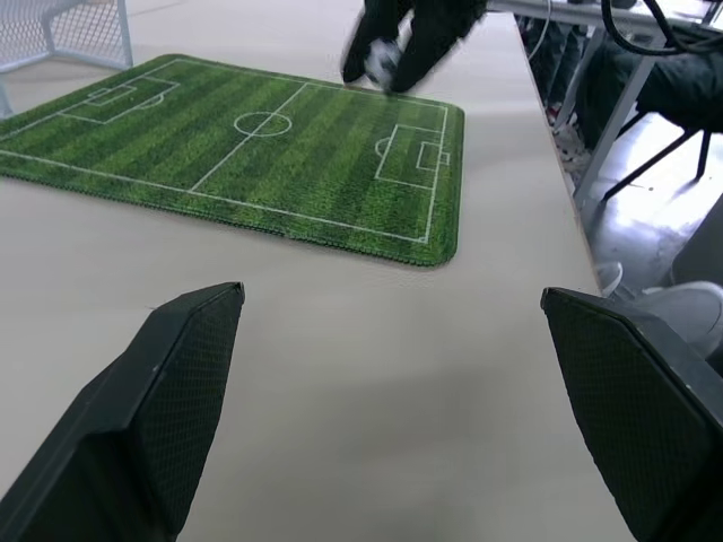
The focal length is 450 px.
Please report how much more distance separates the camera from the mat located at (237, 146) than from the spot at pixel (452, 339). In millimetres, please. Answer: The mat located at (237, 146) is farther by 86 millimetres.
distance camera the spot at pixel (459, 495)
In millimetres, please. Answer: 108 millimetres.
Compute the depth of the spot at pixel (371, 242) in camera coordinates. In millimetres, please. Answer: The spot at pixel (371, 242) sits about 183 millimetres away.
